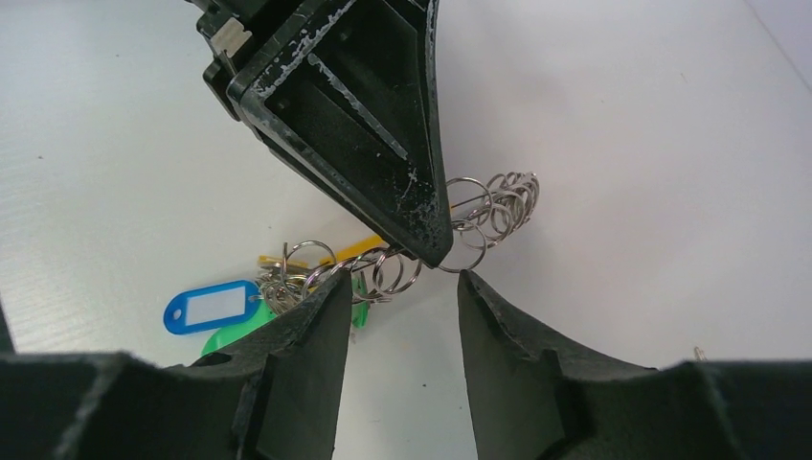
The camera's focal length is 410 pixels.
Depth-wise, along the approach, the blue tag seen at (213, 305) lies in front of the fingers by 2.2 centimetres.
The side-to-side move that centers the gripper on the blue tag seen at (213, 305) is 9.8 centimetres left.
